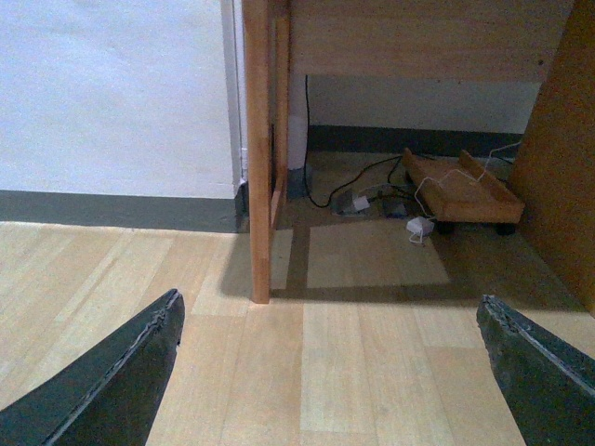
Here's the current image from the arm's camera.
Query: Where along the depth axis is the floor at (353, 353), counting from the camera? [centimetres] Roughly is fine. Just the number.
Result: 71
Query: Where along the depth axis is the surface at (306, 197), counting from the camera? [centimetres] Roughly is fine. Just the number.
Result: 126
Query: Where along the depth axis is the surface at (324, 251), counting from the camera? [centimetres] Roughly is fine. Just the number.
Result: 100
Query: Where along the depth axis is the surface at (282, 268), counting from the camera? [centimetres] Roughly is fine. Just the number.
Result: 92
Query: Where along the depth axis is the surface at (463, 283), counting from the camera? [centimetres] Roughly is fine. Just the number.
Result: 89
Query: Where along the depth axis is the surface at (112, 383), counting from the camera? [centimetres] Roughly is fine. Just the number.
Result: 7
